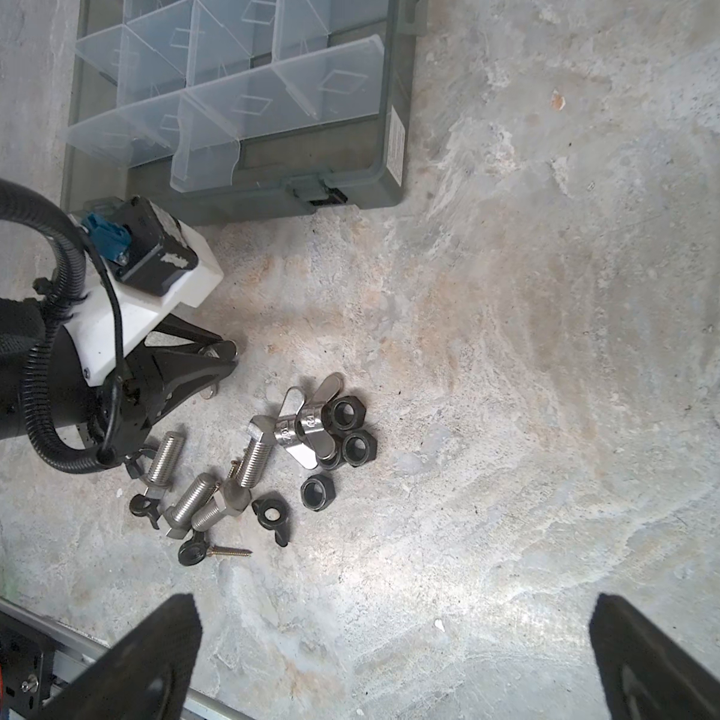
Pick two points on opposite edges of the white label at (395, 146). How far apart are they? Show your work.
Real size ≈ 3.6 cm
Opposite edges: (393, 177), (398, 115)
Size in the image = √((398 - 393)² + (177 - 115)²) = 62 px
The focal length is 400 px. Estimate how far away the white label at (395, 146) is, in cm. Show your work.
Distance = focal length × real size / size in the image = 400 × 3.6 / 62 = 23.2 cm
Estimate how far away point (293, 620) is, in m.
0.291
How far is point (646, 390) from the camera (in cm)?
21.4
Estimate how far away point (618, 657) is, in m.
0.082
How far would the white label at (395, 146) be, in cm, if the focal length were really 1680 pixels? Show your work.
Distance = focal length × real size / size in the image = 1680 × 3.6 / 62 = 97.5 cm
